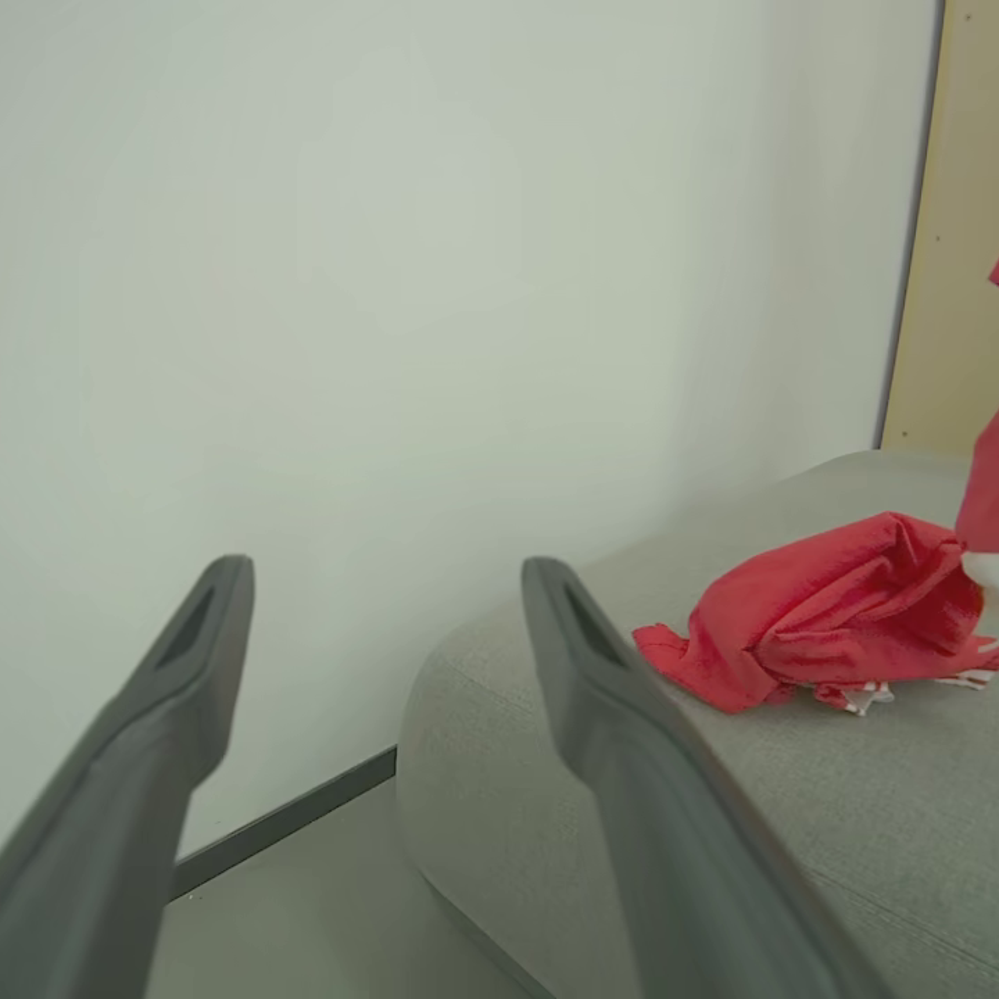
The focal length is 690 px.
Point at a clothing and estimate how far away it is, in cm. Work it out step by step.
Location: (824, 611)
Edges: (786, 545), (839, 707)
Apparent span = sqrt((839 - 786)^2 + (707 - 545)^2) = 170 px
Real span ≈ 11.3 cm
Distance = focal length * real span / apparent span = 690 * 11.3 / 170 = 45.9 cm
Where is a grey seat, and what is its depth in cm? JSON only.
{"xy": [901, 805], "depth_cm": 39.7}
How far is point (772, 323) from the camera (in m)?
1.378
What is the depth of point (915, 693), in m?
0.479
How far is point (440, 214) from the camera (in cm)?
84.7
